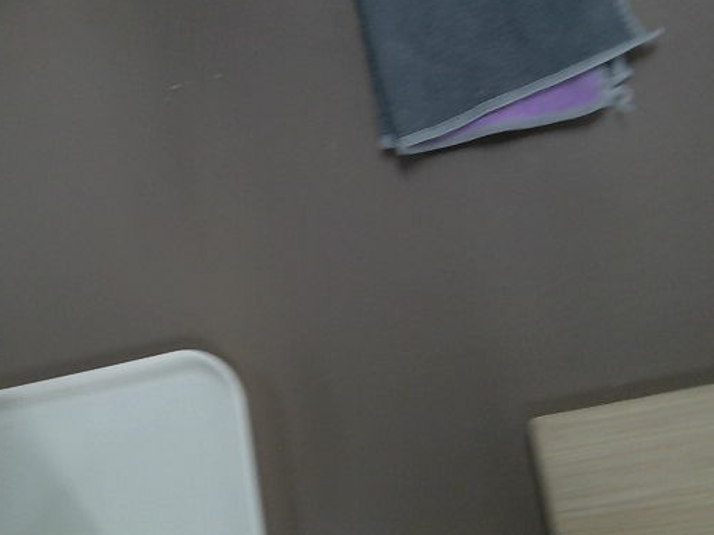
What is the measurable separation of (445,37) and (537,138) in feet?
0.23

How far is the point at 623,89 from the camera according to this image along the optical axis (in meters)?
0.32

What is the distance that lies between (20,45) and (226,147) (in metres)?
0.17

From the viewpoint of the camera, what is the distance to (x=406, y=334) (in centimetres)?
33.9

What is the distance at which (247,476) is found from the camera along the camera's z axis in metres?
0.35

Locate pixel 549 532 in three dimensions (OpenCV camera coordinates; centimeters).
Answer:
(9.1, 12.6, 31.5)

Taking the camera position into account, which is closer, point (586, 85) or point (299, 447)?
point (586, 85)

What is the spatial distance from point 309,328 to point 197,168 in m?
0.12

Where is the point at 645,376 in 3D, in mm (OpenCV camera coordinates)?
(135, 51, 313)

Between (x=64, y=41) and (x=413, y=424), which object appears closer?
(x=413, y=424)

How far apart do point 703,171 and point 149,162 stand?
294 millimetres

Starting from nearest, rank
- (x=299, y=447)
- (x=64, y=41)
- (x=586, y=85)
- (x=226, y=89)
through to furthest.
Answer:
(x=586, y=85), (x=299, y=447), (x=226, y=89), (x=64, y=41)

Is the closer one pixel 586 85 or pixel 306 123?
pixel 586 85

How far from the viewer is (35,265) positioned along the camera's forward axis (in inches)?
15.39

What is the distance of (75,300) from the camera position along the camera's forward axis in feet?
1.25

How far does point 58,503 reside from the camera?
1.218ft

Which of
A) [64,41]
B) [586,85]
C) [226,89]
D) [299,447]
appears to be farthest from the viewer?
[64,41]

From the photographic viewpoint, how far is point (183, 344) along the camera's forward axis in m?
0.36

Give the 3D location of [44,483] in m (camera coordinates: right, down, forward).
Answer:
(-0.184, 0.127, 0.374)

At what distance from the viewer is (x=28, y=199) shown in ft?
1.30

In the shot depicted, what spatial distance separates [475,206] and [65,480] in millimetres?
280

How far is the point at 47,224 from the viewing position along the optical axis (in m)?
0.39

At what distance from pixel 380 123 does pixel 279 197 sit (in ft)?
0.23
